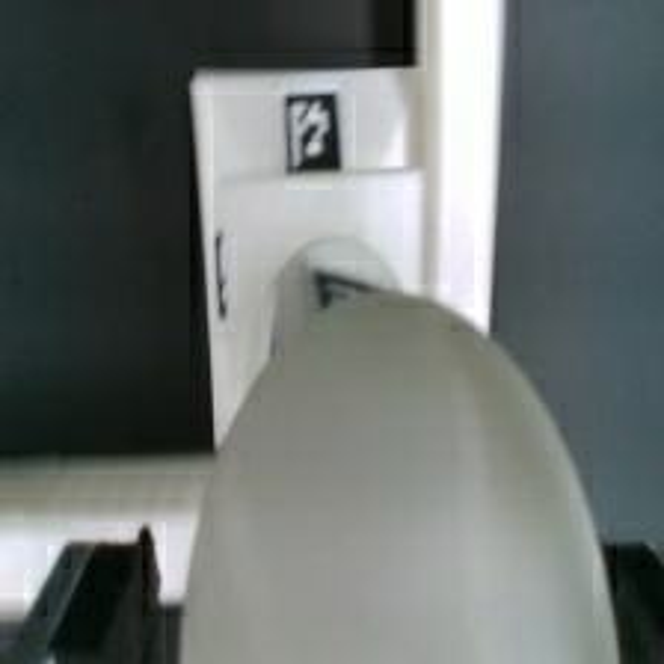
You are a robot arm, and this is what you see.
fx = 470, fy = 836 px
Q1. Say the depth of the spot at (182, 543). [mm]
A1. 179

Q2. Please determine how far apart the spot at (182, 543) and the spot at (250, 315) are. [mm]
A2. 75

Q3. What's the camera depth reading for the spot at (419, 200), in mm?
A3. 132

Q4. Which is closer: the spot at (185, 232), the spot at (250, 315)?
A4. spot at (250, 315)

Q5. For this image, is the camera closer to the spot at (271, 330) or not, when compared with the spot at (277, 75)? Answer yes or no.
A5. yes

